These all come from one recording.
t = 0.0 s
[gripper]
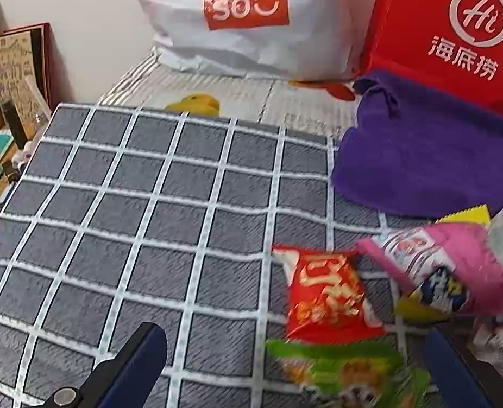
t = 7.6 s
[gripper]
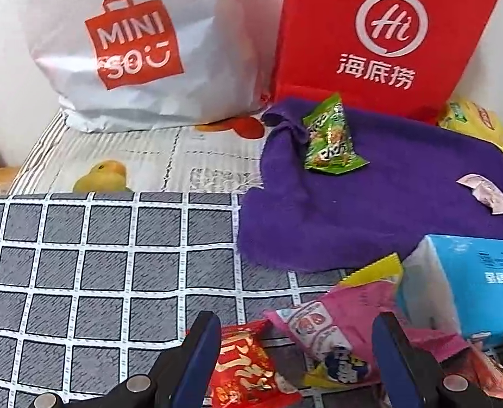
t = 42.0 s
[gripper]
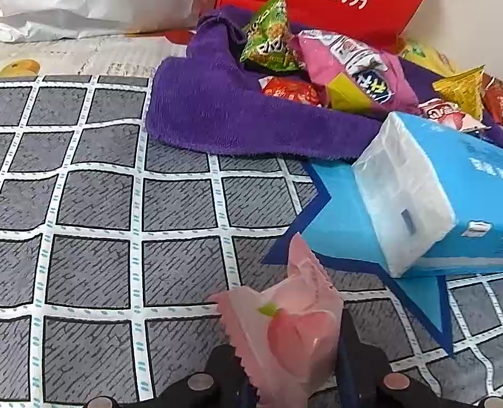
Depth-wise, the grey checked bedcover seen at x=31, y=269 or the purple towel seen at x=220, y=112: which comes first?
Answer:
The grey checked bedcover
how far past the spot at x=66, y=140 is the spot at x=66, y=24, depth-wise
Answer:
3.7 inches
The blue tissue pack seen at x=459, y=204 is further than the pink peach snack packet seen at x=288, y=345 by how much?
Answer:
1.6 inches
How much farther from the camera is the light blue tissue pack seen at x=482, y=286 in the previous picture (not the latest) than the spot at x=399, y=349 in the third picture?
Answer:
2.2 inches
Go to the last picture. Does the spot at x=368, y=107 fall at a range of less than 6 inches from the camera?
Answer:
No
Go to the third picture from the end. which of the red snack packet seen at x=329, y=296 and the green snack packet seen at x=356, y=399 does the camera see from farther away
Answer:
The red snack packet
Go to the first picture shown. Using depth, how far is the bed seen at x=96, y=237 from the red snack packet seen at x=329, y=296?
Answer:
6.0 inches
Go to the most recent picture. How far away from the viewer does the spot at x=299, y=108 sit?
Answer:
7.3 inches
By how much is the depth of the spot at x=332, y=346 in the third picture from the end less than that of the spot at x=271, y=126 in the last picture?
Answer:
2.5 inches
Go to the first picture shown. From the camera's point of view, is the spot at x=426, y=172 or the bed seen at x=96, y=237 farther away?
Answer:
The spot at x=426, y=172
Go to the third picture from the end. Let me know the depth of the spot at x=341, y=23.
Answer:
13.2 inches
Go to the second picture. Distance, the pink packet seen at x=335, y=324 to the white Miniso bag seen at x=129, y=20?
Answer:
12.2 inches
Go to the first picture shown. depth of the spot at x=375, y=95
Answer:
12.2 inches
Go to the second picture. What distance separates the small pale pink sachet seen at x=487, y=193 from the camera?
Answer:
13.1 inches
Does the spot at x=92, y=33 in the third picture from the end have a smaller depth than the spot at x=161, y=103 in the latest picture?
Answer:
No
